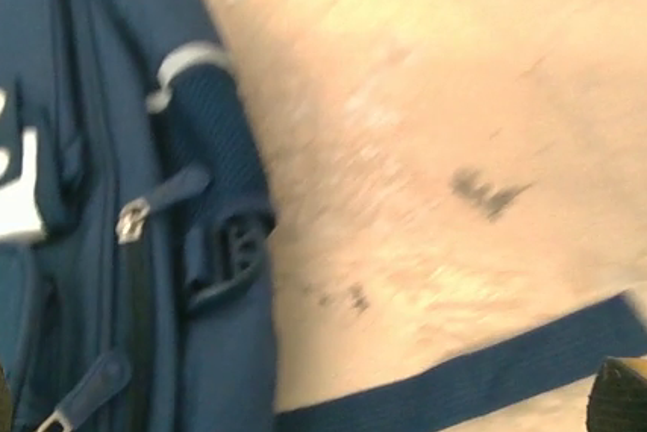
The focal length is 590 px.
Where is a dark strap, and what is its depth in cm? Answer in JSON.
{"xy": [462, 379], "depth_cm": 23.8}
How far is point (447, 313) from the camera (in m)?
0.251
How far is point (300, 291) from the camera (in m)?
0.274
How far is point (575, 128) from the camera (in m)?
0.269
